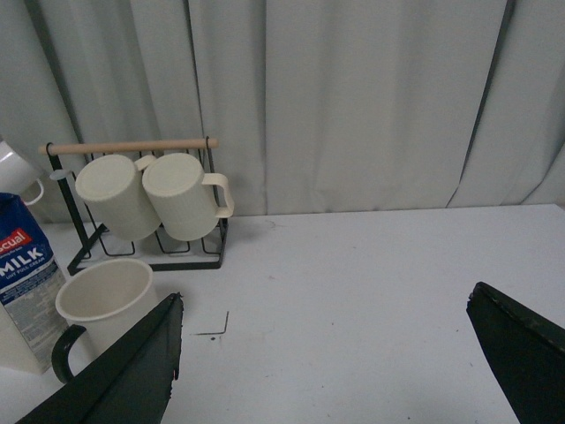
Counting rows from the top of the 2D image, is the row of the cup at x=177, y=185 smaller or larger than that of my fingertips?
The row number is smaller for the cup at x=177, y=185.
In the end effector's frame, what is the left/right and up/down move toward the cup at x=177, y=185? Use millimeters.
Move 135 mm to the left and 109 mm down.
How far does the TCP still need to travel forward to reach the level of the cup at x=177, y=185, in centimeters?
30.6 cm.
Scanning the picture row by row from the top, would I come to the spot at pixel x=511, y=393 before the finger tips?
No.
